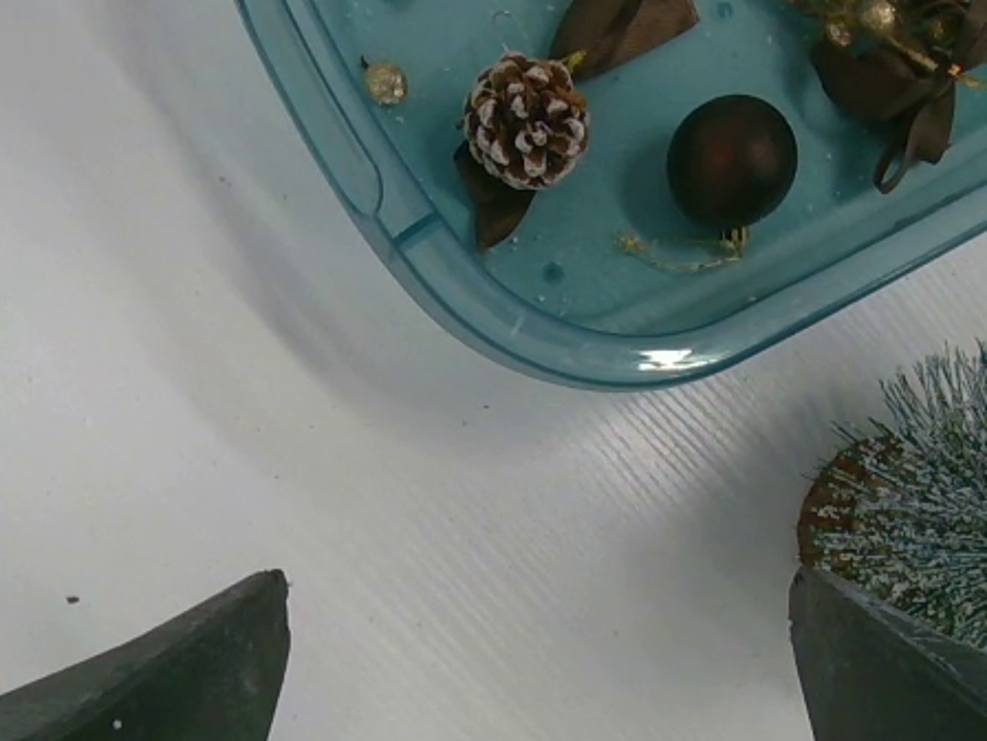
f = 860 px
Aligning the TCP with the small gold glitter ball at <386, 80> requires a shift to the left.
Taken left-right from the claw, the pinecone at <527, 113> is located 0.4 cm to the left.
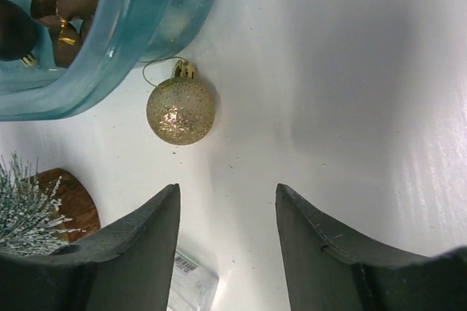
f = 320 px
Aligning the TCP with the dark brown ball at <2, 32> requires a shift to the left.
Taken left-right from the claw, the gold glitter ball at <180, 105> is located 2.4 cm to the left.
